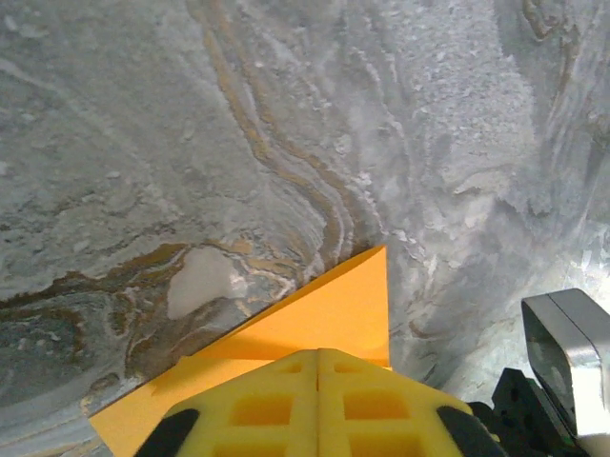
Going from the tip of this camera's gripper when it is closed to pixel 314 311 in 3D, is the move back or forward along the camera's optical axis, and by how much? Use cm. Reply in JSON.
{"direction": "forward", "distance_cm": 2.5}

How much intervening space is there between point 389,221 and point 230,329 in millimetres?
66

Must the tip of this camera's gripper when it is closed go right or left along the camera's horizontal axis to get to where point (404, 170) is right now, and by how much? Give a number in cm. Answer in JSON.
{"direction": "right", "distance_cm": 3.1}

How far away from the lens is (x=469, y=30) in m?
0.127

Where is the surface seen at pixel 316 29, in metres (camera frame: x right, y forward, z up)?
(0.002, 0.091, 0.049)

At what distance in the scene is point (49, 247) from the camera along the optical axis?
7.0cm

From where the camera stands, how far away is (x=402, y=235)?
0.464ft

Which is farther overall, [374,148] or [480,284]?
[480,284]

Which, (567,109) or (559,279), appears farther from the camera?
(559,279)

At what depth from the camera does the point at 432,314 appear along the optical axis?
177 millimetres

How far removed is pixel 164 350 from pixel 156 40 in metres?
0.070

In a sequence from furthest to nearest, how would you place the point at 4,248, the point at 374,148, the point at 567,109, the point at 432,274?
the point at 567,109, the point at 432,274, the point at 374,148, the point at 4,248

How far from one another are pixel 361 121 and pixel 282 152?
29 millimetres

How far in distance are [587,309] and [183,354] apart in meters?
0.147

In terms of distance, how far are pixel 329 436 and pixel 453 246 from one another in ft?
0.431

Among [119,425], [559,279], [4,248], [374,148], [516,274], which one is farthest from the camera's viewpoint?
[559,279]

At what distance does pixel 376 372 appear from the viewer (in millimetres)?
75

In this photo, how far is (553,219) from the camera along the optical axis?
0.800ft

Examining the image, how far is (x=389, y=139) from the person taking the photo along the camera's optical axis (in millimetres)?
120

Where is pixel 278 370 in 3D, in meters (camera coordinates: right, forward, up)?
(-0.006, 0.078, -0.030)

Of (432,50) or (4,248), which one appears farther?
(432,50)

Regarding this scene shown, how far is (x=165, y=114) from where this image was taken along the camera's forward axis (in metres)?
0.076

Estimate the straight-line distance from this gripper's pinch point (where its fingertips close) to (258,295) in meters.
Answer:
0.026

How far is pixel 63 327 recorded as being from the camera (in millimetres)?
76

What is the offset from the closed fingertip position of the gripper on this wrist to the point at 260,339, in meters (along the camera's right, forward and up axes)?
(-0.016, 0.015, 0.003)

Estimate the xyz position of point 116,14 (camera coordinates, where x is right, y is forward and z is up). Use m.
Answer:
(-0.034, 0.065, 0.038)

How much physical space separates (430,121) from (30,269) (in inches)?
4.76
